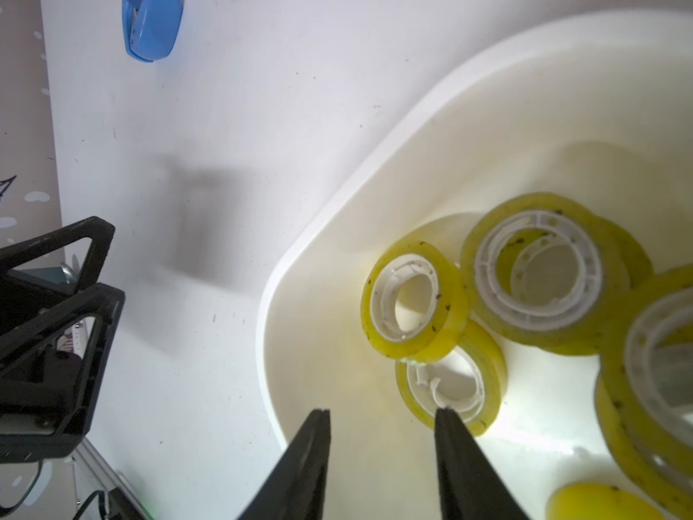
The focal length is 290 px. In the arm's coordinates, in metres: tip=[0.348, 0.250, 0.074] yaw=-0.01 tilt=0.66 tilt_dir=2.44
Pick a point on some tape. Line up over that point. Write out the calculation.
Tape: at (425, 343)
Spot straight below the gripper: (439, 361)
Offset right in the picture ≈ 0.005 m, ignoring height (the point only appears left of the landing spot because of the viewpoint)
Offset up in the picture ≈ 0.018 m
Picture right, in the arm's axes = (cos(yaw), sin(yaw)) = (cos(-0.01), sin(-0.01)) = (1.000, -0.010)
Picture up, in the arm's axes = (-sin(yaw), cos(yaw)) = (0.010, 1.000)
Move = offset right × picture right + offset up × picture up = 0.005 × (1.000, -0.010) + 0.018 × (0.010, 1.000) = (0.005, 0.018) m
New position = tip + move = (0.348, 0.250) + (0.005, 0.018) = (0.353, 0.268) m
Length of the move = √(0.005² + 0.018²) = 0.019 m
Already lined up (within 0.02 m)? 0.019 < 0.02, so yes
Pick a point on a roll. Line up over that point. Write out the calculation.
Roll: at (558, 323)
Spot straight below the gripper: (439, 361)
Offset right in the picture ≈ 0.048 m
Offset up in the picture ≈ 0.031 m
Picture right, in the arm's axes = (cos(yaw), sin(yaw)) = (cos(-0.01), sin(-0.01)) = (1.000, -0.010)
Picture up, in the arm's axes = (-sin(yaw), cos(yaw)) = (0.010, 1.000)
Move = offset right × picture right + offset up × picture up = 0.048 × (1.000, -0.010) + 0.031 × (0.010, 1.000) = (0.048, 0.031) m
New position = tip + move = (0.348, 0.250) + (0.048, 0.031) = (0.396, 0.281) m
Length of the move = √(0.048² + 0.031²) = 0.057 m
Already lined up (within 0.02 m)? 0.057 ≥ 0.02, so no
